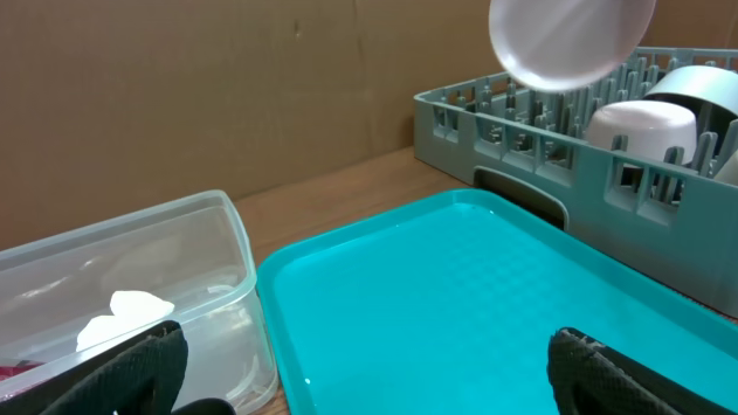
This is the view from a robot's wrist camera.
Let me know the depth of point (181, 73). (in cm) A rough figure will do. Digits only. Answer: 50
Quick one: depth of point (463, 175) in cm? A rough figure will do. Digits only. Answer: 55
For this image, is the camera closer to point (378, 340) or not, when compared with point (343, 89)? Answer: Yes.
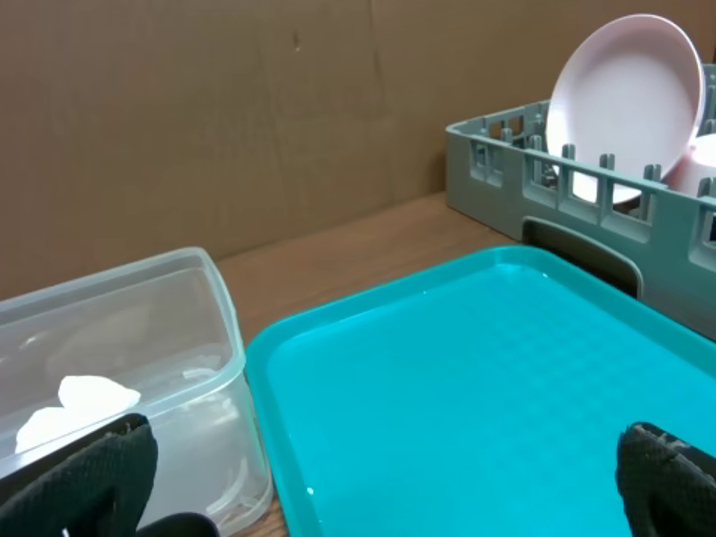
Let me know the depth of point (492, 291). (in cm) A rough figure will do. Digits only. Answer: 44
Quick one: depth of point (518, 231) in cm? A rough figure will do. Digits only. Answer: 52
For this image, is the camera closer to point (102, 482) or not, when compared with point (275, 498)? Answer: Yes.
